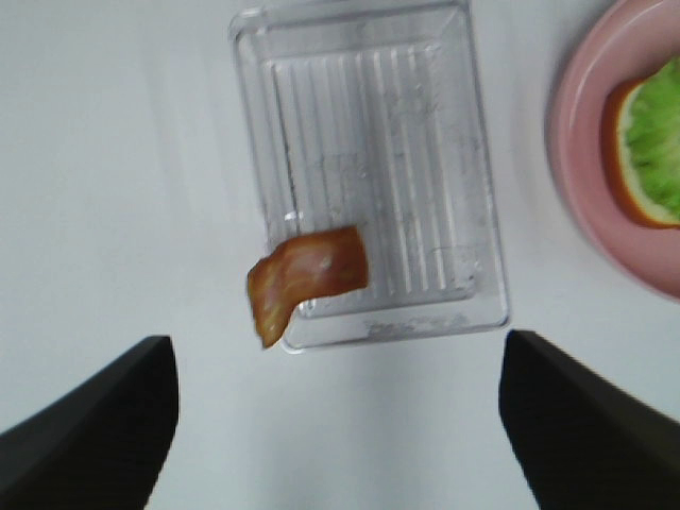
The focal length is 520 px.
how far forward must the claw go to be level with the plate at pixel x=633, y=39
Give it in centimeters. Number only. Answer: 24.7
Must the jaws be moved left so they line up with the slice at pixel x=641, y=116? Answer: No
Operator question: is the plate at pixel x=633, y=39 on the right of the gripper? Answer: Yes
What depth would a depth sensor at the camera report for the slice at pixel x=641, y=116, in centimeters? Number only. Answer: 31.6
